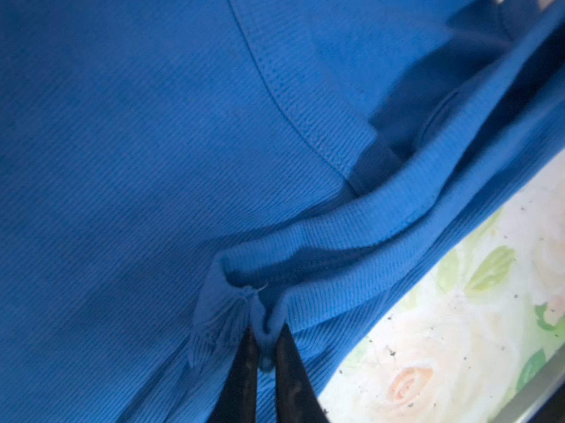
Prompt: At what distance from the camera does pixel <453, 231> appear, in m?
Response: Approximately 0.121 m.

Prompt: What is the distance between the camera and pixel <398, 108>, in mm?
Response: Approximately 102 mm.

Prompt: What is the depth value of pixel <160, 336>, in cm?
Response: Approximately 9.5 cm.

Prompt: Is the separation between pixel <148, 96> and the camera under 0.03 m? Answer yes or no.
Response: No.

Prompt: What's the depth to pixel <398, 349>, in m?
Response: Approximately 0.139 m.

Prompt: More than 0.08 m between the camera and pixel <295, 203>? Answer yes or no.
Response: Yes.

